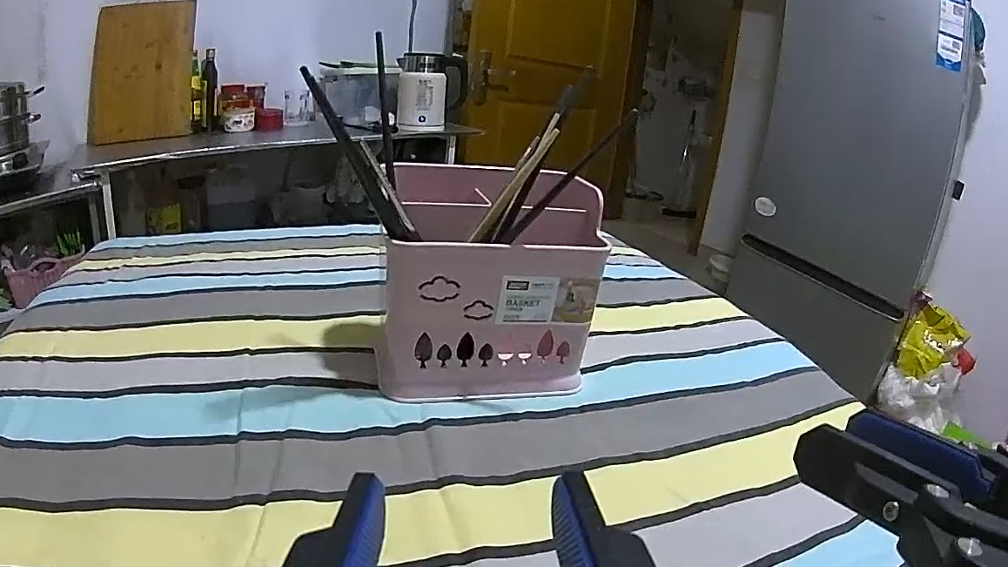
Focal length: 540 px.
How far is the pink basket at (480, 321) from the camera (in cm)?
34.9
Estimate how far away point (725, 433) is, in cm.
34.3
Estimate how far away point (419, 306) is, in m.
0.33
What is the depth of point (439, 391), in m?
0.36
